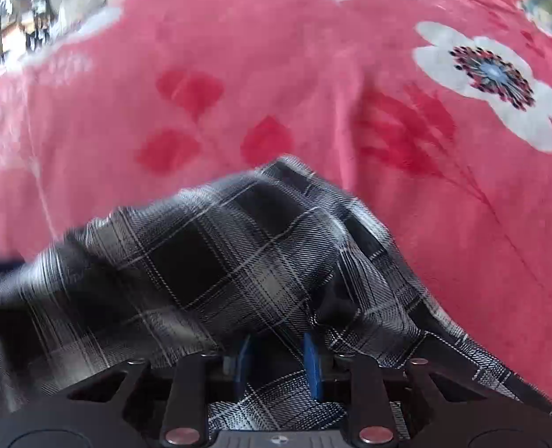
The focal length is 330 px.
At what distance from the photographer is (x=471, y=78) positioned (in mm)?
309

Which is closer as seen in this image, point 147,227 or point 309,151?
point 147,227

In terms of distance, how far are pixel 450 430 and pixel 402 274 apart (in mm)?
106

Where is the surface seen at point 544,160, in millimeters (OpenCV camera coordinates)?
(272, -76, 250)

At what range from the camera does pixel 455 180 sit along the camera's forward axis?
9.05 inches

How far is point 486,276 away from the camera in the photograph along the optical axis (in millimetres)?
191

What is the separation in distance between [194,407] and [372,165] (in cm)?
21.0

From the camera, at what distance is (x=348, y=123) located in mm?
254

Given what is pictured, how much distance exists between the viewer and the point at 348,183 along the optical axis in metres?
0.222

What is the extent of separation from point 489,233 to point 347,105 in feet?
0.509

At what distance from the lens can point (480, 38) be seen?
14.60 inches

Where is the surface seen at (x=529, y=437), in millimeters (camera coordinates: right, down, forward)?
(52, 42, 41)

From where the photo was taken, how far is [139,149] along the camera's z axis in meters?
0.244

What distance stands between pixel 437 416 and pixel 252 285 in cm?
9.8

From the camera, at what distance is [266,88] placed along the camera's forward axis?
0.279 m

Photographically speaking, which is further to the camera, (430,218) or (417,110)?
(417,110)

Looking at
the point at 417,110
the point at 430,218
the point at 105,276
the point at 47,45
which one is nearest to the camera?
the point at 105,276

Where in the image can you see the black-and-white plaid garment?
[212, 263]

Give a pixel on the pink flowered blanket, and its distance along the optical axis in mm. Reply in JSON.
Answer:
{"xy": [327, 90], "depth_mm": 278}
